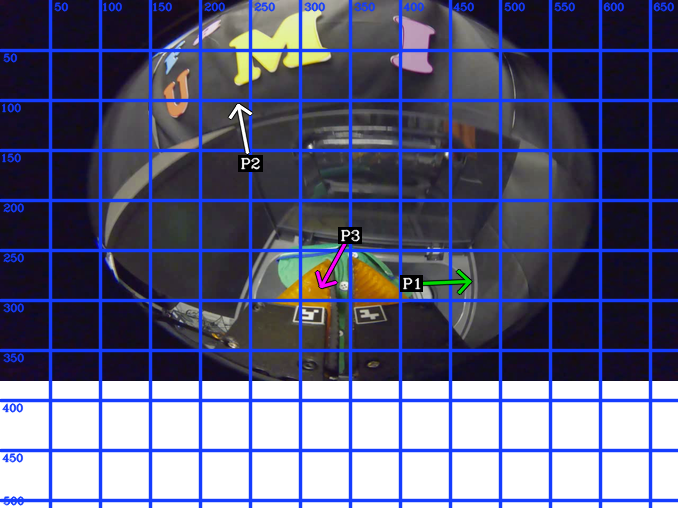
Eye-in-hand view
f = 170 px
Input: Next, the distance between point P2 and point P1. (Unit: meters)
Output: ~0.837 m
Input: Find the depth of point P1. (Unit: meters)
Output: ~0.154 m
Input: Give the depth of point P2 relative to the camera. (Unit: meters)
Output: ~0.468 m
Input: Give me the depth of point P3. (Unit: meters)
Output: ~0.098 m
